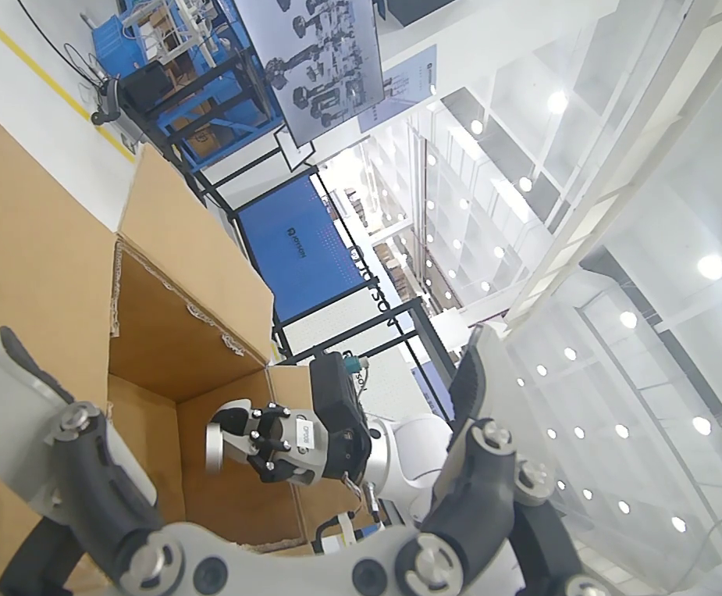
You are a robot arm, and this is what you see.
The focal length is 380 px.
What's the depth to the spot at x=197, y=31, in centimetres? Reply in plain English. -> In camera coordinates, the spot at x=197, y=31 has a depth of 232.0 cm.
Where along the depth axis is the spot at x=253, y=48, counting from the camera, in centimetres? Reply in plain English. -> The camera is separated from the spot at x=253, y=48 by 221.0 cm.
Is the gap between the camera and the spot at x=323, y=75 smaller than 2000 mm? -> No.
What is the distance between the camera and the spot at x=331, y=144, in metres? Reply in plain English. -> The camera sees the spot at x=331, y=144 at a depth of 3.824 m.
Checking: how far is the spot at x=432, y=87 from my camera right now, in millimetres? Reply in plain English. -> Looking through the camera, the spot at x=432, y=87 is about 3827 mm away.
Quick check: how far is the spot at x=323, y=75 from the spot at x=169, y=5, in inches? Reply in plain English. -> The distance from the spot at x=323, y=75 to the spot at x=169, y=5 is 52.7 in.
